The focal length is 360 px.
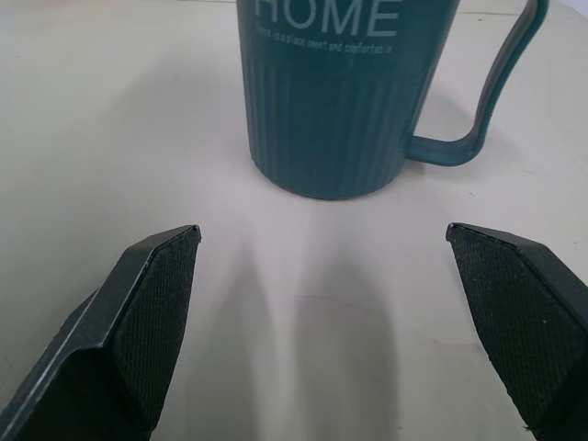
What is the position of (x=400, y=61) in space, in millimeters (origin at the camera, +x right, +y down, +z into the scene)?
(33, -47, 106)

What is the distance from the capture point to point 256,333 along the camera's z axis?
0.112 m

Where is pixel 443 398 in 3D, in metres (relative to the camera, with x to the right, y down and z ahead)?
(0.043, 0.050, 0.100)

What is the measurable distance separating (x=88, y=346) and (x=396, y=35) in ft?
0.336

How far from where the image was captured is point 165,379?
7.3cm

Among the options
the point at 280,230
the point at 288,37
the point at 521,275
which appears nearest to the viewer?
the point at 521,275

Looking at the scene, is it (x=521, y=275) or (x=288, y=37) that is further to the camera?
(x=288, y=37)

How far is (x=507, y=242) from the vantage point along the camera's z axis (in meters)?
0.077

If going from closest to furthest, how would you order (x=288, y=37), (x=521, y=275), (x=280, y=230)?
1. (x=521, y=275)
2. (x=288, y=37)
3. (x=280, y=230)

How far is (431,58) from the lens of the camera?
11.4cm

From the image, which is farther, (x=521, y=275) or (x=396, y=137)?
(x=396, y=137)

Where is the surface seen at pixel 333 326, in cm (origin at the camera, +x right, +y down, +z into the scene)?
(1.4, 3.4, 11.5)

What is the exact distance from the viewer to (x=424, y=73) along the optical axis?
0.382ft

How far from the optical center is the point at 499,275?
0.255ft

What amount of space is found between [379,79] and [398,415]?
9.7 centimetres

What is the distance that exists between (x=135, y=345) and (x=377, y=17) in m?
0.095

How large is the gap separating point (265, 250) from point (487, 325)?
7.6cm

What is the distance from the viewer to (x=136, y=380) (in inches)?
2.44

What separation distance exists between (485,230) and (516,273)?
2.0cm

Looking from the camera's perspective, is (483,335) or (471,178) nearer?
(483,335)

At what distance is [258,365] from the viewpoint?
0.106 m

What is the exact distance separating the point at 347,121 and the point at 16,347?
0.125 m

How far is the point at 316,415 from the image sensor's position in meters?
0.098
